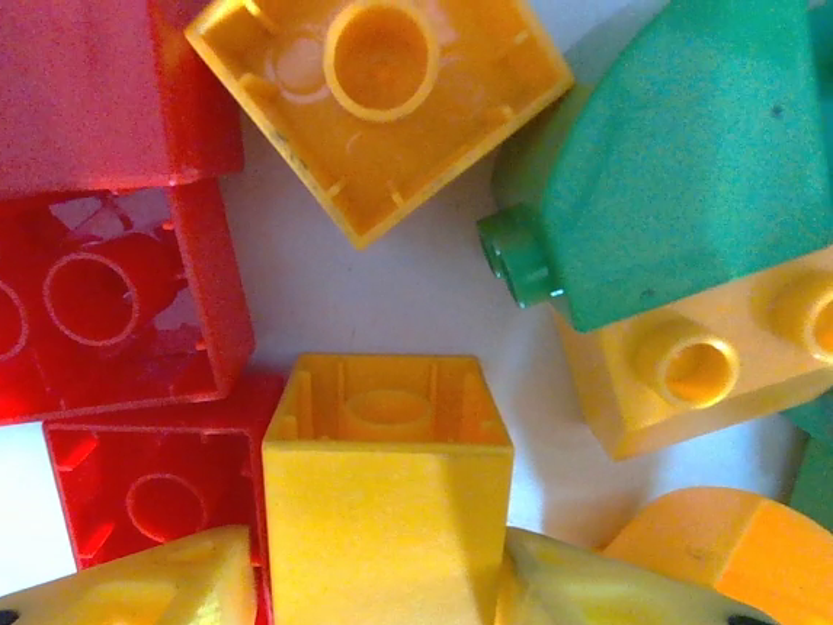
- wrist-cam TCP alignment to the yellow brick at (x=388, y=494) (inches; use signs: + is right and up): (+0, +1)
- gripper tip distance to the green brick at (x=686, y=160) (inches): 3
